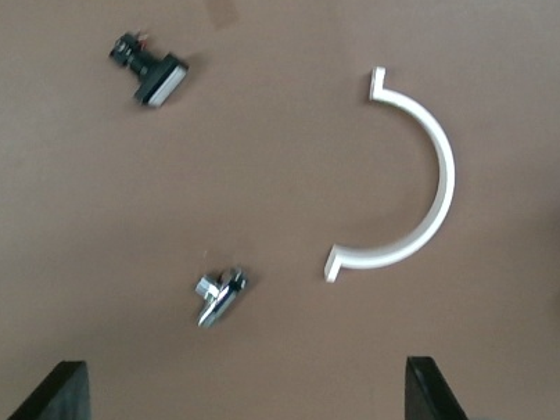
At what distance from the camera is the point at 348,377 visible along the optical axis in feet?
1.758

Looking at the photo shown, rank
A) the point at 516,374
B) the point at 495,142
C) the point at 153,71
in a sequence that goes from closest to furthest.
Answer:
the point at 153,71 < the point at 495,142 < the point at 516,374

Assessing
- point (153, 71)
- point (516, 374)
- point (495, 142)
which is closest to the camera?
point (153, 71)

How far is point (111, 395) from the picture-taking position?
1.781 feet

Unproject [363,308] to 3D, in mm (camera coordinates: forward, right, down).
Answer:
(522, 80, 93)

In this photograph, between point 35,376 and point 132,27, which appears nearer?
point 132,27

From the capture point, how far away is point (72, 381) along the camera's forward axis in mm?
142

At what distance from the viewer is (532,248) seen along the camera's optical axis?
50.8 cm

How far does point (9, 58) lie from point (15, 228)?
6.20 inches

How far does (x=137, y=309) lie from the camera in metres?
0.525

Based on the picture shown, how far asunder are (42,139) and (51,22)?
106 millimetres

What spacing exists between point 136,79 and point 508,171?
352 millimetres

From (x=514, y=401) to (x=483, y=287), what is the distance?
12.2cm

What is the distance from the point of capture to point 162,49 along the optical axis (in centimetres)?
47.6

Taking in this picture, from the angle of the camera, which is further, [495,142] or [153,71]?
[495,142]

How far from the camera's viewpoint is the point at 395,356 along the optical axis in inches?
20.90

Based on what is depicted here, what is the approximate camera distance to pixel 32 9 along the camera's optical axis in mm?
470

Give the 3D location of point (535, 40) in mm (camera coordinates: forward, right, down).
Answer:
(469, 231, -153)

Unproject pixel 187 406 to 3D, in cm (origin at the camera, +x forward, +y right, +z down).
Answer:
(54.4, -9.1, 19.3)

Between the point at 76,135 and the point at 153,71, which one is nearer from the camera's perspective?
the point at 153,71

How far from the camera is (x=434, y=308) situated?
521 mm

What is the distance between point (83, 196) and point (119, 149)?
57 millimetres

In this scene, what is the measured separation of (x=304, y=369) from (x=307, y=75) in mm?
282
